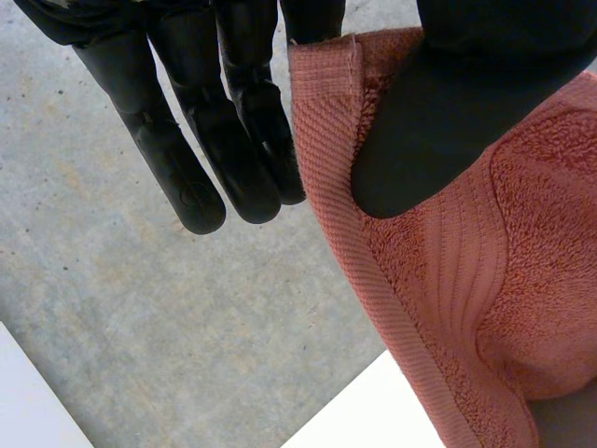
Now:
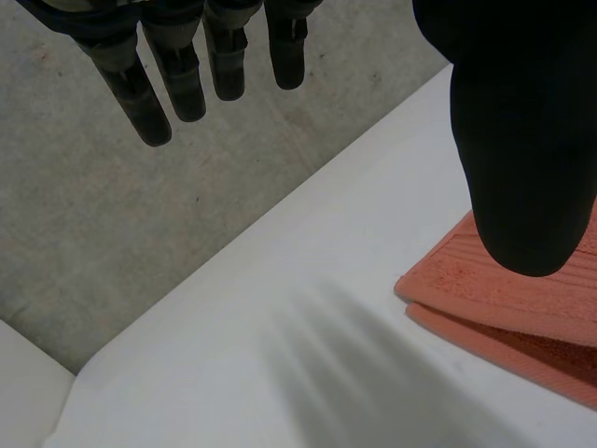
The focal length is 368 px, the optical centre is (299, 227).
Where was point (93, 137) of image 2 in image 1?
[214, 291]
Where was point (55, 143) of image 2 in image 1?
[183, 298]
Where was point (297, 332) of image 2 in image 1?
out of view
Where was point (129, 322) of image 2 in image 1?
out of view
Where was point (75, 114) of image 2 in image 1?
[201, 272]
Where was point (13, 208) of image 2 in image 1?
[143, 359]
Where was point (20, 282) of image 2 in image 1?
[139, 434]
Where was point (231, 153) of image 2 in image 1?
[337, 299]
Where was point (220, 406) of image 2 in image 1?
out of view
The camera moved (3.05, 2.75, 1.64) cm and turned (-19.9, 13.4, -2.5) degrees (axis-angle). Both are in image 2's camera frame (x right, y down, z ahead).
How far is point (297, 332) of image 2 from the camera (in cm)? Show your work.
Match in image 1: out of view, so can't triangulate
Depth ~ 33.5 cm
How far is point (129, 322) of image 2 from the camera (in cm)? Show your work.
Match in image 1: out of view, so can't triangulate
Depth ~ 65.2 cm
